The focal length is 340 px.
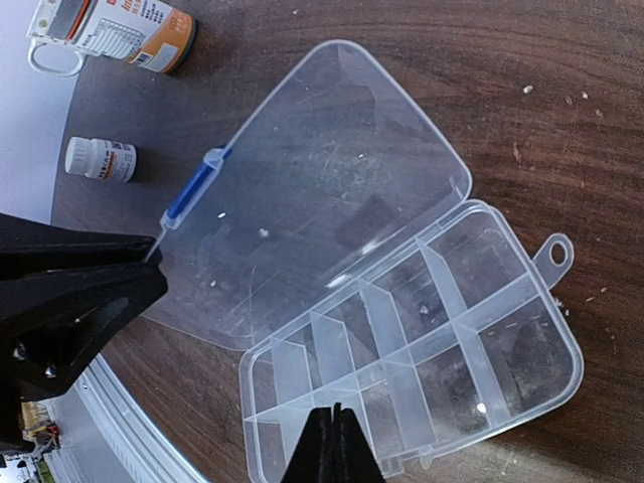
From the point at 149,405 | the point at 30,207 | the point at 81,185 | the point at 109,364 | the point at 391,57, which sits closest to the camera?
the point at 391,57

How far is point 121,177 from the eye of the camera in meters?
0.251

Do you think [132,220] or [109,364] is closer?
[132,220]

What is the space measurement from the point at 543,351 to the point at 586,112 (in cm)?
8.2

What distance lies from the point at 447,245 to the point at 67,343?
14.7 cm

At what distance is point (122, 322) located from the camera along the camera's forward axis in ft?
0.358

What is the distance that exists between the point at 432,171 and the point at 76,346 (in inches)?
5.72

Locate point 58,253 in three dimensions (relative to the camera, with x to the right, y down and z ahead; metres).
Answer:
(-0.093, 0.005, 0.093)

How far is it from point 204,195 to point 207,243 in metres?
0.022

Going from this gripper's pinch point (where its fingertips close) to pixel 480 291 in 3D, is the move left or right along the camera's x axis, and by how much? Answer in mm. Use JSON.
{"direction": "right", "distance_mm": 50}

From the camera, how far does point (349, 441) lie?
7.2cm

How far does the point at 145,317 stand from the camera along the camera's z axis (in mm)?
235

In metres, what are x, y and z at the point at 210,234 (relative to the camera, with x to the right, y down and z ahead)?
(-0.040, -0.001, 0.112)

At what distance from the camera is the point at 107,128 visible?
30.8cm

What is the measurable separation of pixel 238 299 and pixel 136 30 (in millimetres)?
194

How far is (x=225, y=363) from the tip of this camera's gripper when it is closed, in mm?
110

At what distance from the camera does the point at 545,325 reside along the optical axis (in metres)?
0.092

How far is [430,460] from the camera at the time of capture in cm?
11.6

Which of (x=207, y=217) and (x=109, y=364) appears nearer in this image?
(x=207, y=217)

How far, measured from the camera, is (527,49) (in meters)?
0.099

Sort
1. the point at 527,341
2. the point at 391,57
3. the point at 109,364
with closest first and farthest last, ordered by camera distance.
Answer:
the point at 527,341, the point at 391,57, the point at 109,364

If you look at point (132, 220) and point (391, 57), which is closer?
point (391, 57)

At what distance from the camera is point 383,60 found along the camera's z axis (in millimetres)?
132

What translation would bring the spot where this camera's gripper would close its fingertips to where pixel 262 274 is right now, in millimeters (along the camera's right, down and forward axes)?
(-27, -41, 42)

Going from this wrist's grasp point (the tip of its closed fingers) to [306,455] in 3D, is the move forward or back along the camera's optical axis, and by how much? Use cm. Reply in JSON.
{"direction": "back", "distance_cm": 2.6}

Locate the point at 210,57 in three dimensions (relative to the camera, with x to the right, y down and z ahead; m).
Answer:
(-0.079, -0.124, 0.201)

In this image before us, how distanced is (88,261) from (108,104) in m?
0.317
